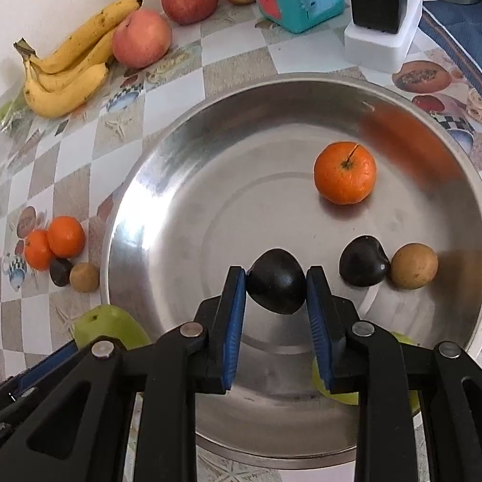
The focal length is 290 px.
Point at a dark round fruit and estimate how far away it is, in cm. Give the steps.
Position in the image: (277, 287)
Edge pixels: (255, 260), (301, 306)
Size in the image = √((301 - 255)² + (306 - 260)²) = 65 px
Real size ≈ 2.7 cm
Distance = focal length · real size / size in the image = 290 · 2.7 / 65 = 12.0 cm
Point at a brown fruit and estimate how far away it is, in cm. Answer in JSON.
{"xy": [415, 266], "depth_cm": 13.0}
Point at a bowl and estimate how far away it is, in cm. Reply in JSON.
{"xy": [179, 207], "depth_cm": 20.0}
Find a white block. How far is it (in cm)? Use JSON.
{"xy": [386, 50], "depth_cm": 18.9}
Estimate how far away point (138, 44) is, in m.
0.254
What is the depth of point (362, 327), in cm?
7.9
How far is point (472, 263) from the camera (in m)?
0.123
